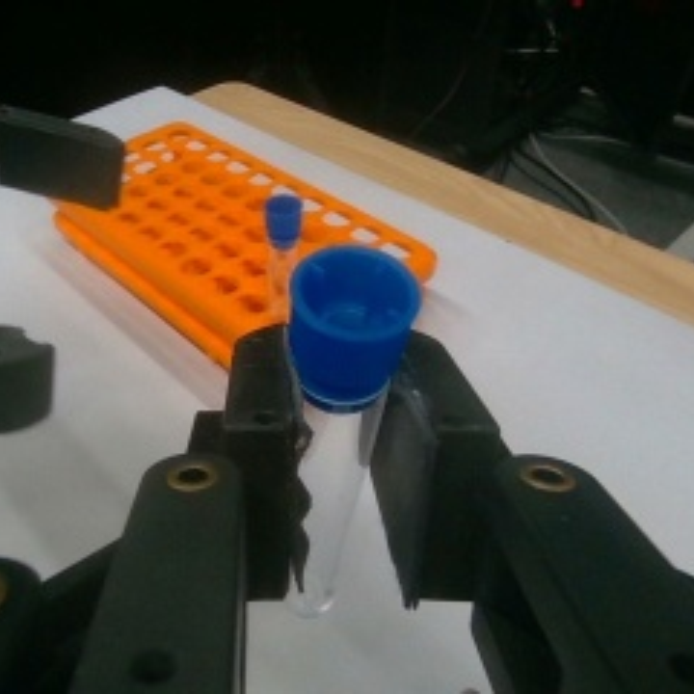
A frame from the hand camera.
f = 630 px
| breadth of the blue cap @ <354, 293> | 1.2 cm |
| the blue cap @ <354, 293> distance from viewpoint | 6.9 cm |
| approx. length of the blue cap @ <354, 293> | 1.8 cm |
